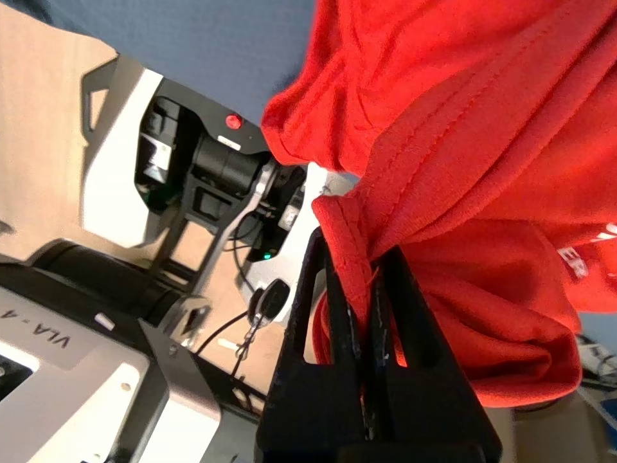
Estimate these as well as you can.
Prompt: Is the surface at x=297, y=73 less than 200 millimeters from the camera? Reply YES or NO.
Response: NO.

Prompt: How far off is the surface at x=581, y=406 from whoever took this picture, in millimetres? Roughly is fine.
Response: The z-distance from the camera to the surface at x=581, y=406 is 1057 millimeters.

Prompt: I want to know how far the surface at x=29, y=226 is from the camera. Answer in millimetres. Roughly is fine.
Response: From the lens, the surface at x=29, y=226 is about 1488 millimeters away.

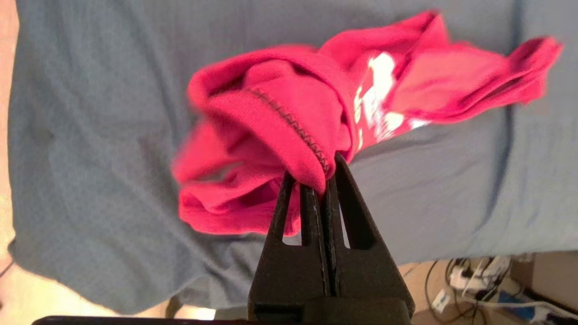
Prompt: Is the surface at x=514, y=266 less than 2600 millimeters from the camera? Reply YES or NO.
Response: YES.

Prompt: How far off is the surface at x=419, y=145 from whoever took this picture, in millimetres? Roughly is fine.
Response: The z-distance from the camera to the surface at x=419, y=145 is 375 millimeters.

Prompt: I want to know how far the surface at x=551, y=246 is from the camera. Answer in millimetres. Roughly is fine.
Response: From the lens, the surface at x=551, y=246 is about 538 millimeters away.

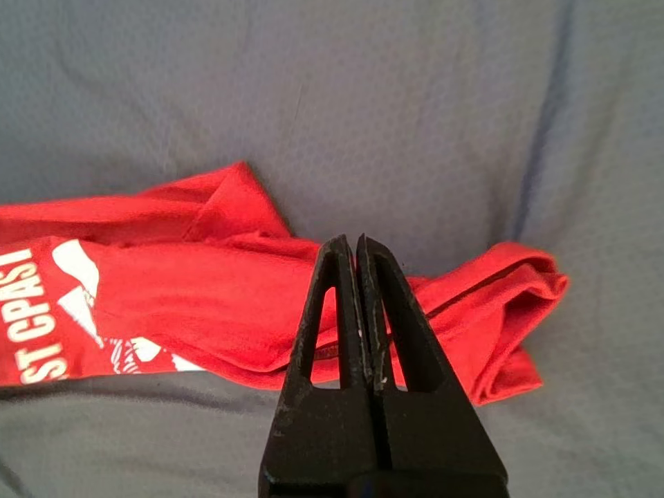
Prompt: Is the surface at x=100, y=272 less than 100 millimeters from the camera? Reply YES or NO.
Response: NO.

Prompt: How far off is the garment at x=183, y=305 from whoever took this picture, in millimetres? Roughly is fine.
Response: The z-distance from the camera to the garment at x=183, y=305 is 261 millimeters.

Prompt: I want to know how far the surface at x=500, y=120 is from the camera. Answer in millimetres. Roughly is fine.
Response: From the lens, the surface at x=500, y=120 is about 258 millimeters away.

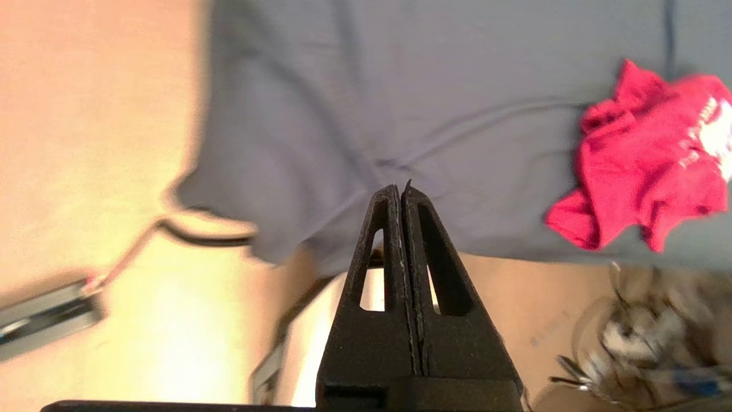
Prompt: Is the red T-shirt at x=645, y=157 less than 1000 millimeters from the camera? Reply YES or NO.
Response: YES.

Prompt: How far off is the surface at x=561, y=199 from whoever took this picture, in millimetres? Roughly is fine.
Response: The z-distance from the camera to the surface at x=561, y=199 is 484 millimeters.

Prompt: I want to know how far the surface at x=651, y=193 is from the camera. Answer in millimetres. Roughly is fine.
Response: From the lens, the surface at x=651, y=193 is about 495 millimeters away.

